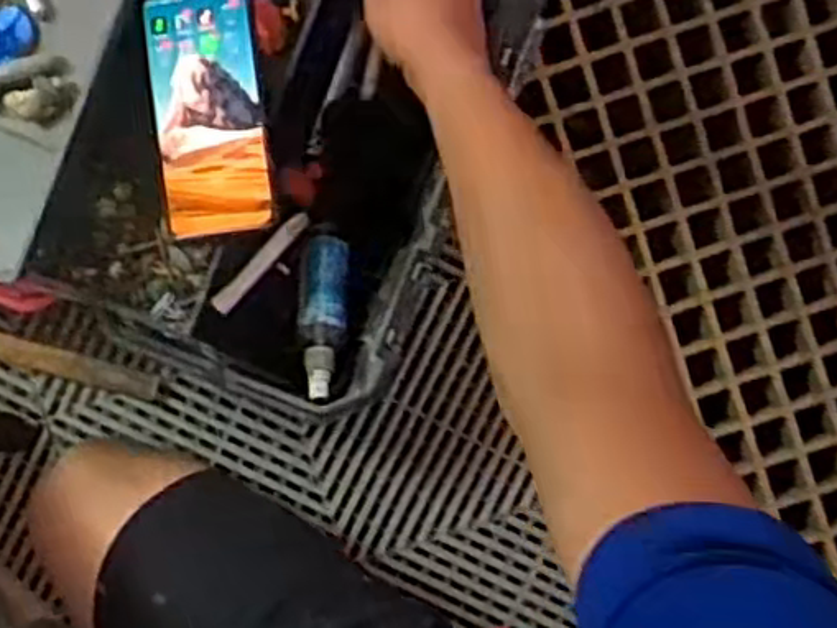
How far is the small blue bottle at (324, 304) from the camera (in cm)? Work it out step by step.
Edges: (326, 228), (318, 401)
Physical size ≈ 12.9 cm
Apparent size = √((326 - 318)² + (401 - 228)²) = 173 px
Focal length ≈ 1040 px
Depth = focal length · physical size / apparent size = 1040 · 12.9 / 173 = 77.5 cm
